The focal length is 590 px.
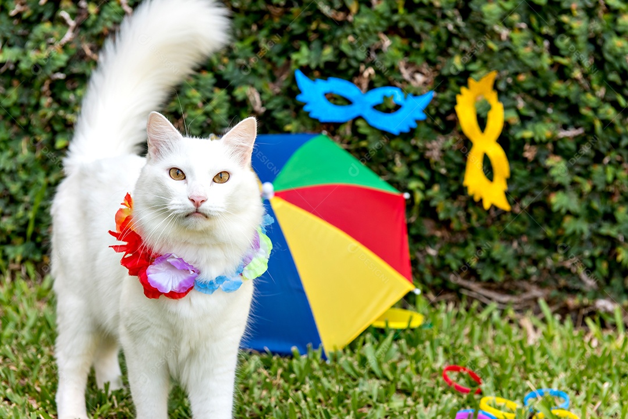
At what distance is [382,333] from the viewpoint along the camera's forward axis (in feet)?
12.0

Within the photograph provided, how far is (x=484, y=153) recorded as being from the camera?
3.90 metres

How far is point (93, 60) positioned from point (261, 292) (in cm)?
200

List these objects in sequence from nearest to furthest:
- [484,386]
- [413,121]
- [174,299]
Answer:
1. [174,299]
2. [484,386]
3. [413,121]

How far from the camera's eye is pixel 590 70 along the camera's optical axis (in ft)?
12.8

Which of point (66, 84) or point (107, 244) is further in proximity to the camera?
point (66, 84)

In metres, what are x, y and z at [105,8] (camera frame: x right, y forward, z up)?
(-1.35, 3.83, 1.31)

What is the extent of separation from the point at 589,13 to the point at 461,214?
156 centimetres

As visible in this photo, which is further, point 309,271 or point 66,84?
point 66,84

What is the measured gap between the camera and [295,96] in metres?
3.99

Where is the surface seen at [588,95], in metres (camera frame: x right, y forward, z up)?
(1.81, 3.89, 0.75)

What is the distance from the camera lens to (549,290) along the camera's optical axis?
4.19 m

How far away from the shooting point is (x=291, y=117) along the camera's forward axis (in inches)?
156

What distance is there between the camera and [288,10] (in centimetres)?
388

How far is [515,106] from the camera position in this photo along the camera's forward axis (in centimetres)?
394

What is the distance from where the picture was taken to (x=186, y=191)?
192 cm

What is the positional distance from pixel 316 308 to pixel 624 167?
2.38 m

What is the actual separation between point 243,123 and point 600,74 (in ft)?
9.55

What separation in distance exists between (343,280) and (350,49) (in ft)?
5.08

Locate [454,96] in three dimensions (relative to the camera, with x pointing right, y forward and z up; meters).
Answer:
(0.94, 3.96, 0.76)

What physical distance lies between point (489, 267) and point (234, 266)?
252cm

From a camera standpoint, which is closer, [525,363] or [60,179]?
[525,363]

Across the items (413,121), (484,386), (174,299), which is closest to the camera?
(174,299)
